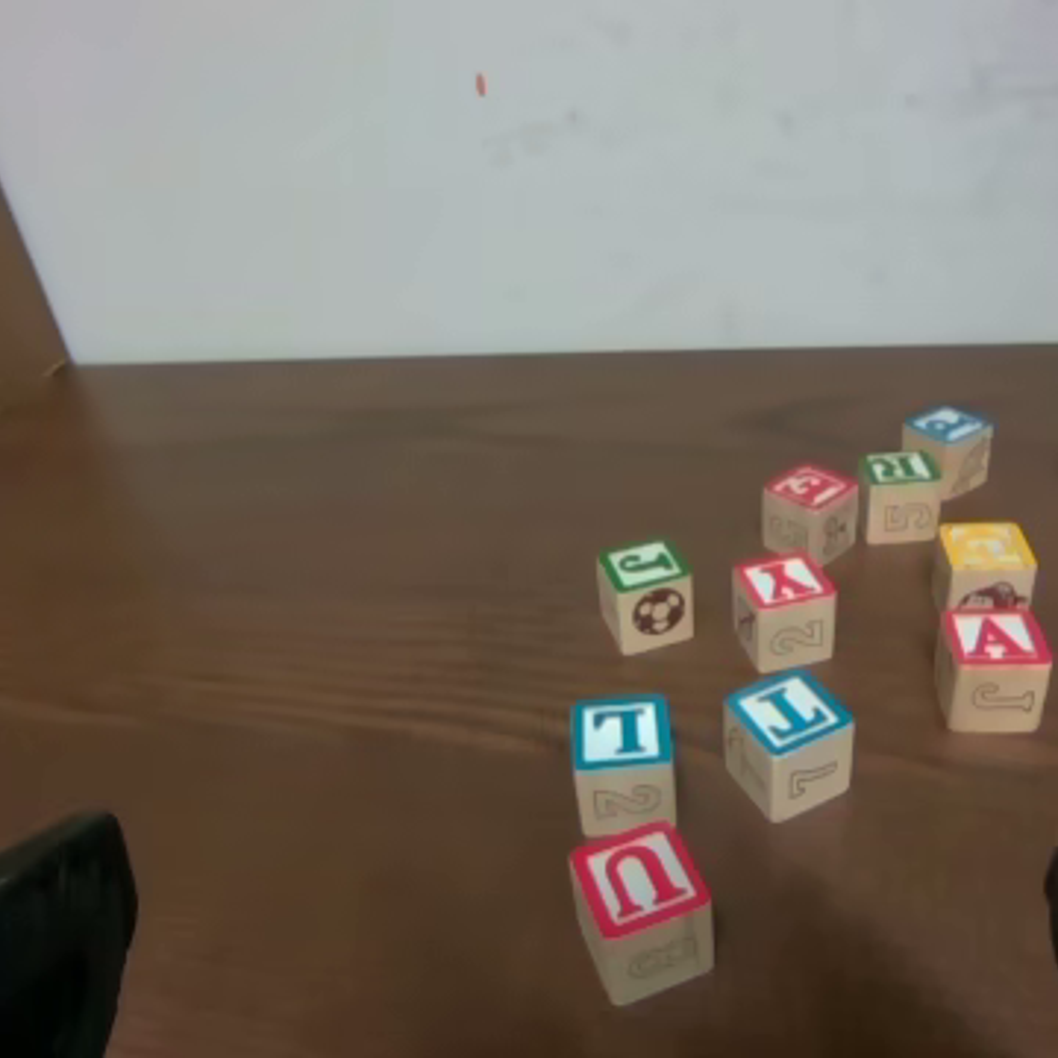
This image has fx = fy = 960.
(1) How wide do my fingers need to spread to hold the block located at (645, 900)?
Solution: about 1.3 in
